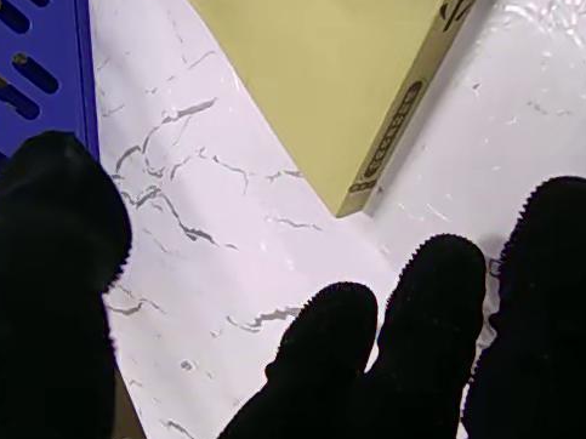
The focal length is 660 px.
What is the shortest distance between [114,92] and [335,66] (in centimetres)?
21.3

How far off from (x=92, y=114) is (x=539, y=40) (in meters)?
0.31

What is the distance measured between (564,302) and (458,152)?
0.172ft

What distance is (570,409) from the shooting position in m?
0.10

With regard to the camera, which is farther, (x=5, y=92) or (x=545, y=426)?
(x=5, y=92)

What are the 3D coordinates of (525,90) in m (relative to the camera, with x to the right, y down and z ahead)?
(0.047, -0.026, 0.130)

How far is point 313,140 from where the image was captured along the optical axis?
188mm

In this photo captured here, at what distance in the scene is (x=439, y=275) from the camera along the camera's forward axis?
0.13m

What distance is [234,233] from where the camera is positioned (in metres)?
0.26

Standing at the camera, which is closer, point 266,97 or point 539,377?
point 539,377

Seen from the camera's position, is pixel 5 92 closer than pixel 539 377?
No

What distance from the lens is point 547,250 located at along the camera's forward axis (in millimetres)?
111

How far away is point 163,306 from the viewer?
351 mm

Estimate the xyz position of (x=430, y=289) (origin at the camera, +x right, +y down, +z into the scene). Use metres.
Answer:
(0.027, 0.014, 0.129)

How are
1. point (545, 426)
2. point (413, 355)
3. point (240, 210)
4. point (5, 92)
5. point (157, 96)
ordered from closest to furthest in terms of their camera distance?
point (545, 426)
point (413, 355)
point (240, 210)
point (157, 96)
point (5, 92)

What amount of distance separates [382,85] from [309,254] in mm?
72

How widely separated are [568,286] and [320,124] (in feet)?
0.30

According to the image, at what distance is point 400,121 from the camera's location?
0.16 metres

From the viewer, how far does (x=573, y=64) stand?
0.393 feet

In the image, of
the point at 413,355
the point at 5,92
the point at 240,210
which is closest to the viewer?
the point at 413,355

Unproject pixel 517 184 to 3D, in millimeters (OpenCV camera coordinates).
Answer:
(47, -7, 136)

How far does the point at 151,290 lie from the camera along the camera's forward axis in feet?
1.20
